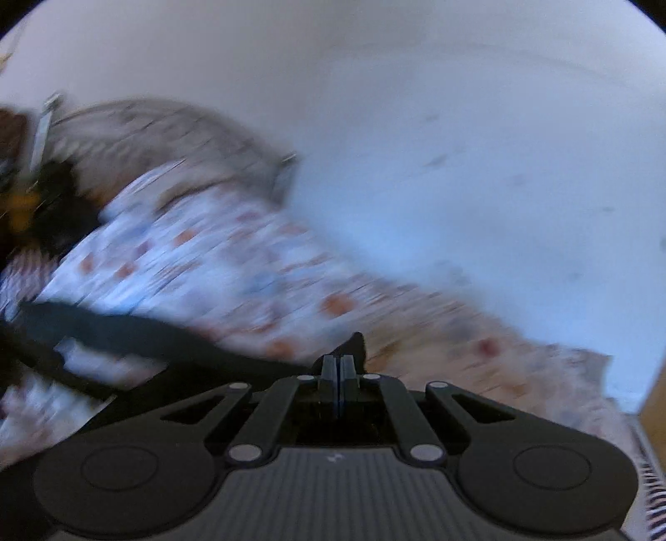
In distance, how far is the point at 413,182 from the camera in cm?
143.5

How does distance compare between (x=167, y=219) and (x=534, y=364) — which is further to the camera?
(x=167, y=219)

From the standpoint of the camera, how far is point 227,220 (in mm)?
717

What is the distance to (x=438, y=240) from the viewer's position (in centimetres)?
138.3

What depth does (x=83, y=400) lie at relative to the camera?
0.846ft

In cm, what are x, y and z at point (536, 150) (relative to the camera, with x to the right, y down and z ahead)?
(90.5, -62.6, 108.0)

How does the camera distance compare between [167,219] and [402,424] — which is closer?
[402,424]

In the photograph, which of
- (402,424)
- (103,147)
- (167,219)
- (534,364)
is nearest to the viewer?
(402,424)

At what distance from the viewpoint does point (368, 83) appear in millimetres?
1543

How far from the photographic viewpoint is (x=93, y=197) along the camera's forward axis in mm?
1012

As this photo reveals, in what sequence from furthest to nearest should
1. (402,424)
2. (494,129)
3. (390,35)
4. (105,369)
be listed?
1. (390,35)
2. (494,129)
3. (105,369)
4. (402,424)

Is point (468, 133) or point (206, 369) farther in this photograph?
point (468, 133)

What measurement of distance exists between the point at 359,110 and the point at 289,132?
485mm

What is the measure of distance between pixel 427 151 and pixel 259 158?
0.958 metres

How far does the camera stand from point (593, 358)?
81.9cm

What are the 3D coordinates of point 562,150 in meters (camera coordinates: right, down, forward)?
(1.014, -0.620, 1.004)

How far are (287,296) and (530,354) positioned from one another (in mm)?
548

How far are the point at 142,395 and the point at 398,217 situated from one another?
1.402 metres

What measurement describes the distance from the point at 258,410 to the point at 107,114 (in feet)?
4.978

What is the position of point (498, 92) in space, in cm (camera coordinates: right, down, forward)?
(80.3, -97.3, 114.0)

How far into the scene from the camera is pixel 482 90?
1.185 m

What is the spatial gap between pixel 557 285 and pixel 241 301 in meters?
1.232

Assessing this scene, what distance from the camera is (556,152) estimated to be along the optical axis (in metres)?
1.022
